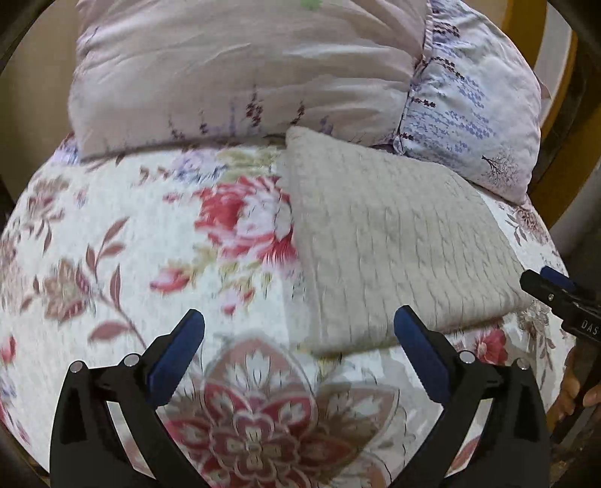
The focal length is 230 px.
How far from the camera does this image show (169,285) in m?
0.149

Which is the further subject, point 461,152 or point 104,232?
point 461,152

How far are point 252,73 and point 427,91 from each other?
9.99 inches

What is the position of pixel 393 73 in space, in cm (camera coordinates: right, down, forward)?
(12.7, -22.9, 22.7)

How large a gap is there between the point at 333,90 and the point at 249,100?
0.096 meters

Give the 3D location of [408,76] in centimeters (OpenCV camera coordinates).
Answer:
(16.2, -24.7, 24.3)

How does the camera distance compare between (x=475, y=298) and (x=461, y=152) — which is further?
(x=461, y=152)

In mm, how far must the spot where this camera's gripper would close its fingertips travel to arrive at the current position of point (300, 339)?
29

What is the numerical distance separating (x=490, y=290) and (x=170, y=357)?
0.717 ft

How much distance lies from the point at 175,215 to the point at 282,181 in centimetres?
11.2

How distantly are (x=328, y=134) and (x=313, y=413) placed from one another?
294 mm

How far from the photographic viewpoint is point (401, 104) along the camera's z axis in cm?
27.3

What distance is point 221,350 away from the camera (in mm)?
130

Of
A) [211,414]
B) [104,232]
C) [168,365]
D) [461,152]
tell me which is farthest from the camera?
[461,152]

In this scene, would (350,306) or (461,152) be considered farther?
(461,152)

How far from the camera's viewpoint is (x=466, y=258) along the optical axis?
159 mm

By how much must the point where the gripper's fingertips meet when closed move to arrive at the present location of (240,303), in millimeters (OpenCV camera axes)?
(-39, 5, 21)

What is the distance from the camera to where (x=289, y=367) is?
13.1 centimetres

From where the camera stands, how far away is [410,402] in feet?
0.395

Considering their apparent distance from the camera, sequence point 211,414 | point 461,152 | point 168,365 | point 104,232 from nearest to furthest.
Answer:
point 168,365 < point 211,414 < point 104,232 < point 461,152

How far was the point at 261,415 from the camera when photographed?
0.359 feet

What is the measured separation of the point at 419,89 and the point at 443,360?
0.362 m

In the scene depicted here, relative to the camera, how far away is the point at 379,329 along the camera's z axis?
0.122m

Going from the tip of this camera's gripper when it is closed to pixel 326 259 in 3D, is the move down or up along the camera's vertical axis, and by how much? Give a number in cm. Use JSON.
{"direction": "up", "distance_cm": 2.7}

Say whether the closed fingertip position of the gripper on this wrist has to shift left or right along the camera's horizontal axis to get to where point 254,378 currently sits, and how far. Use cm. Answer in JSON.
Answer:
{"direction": "left", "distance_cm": 2.7}

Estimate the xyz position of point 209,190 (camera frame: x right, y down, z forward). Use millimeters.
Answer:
(-86, -53, 210)

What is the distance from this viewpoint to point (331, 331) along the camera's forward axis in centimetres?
11.6
